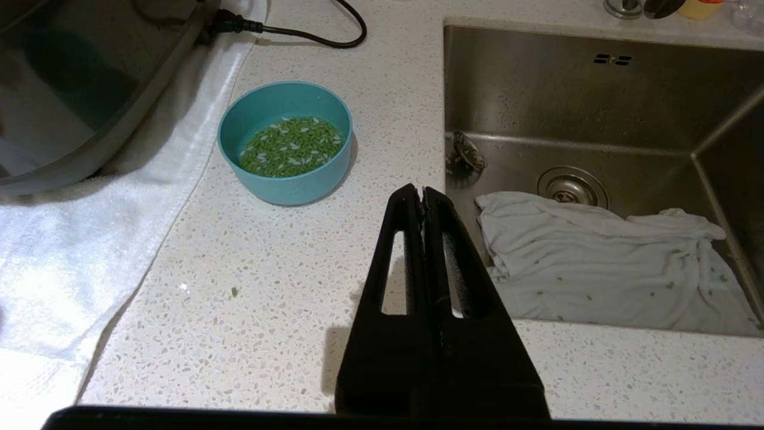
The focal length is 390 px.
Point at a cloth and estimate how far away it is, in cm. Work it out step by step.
Position in the image: (608, 256)
Endpoints: (488, 252), (732, 272)
Apparent size = sqrt((732 - 488)^2 + (272 - 252)^2) = 245 px
Physical size: about 36.5 cm
Depth = focal length * physical size / apparent size = 390 * 36.5 / 245 = 58.1 cm
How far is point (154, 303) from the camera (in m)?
0.303
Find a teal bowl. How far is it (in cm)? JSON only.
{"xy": [285, 142], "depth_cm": 36.5}
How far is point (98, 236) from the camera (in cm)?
32.4
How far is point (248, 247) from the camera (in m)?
0.330
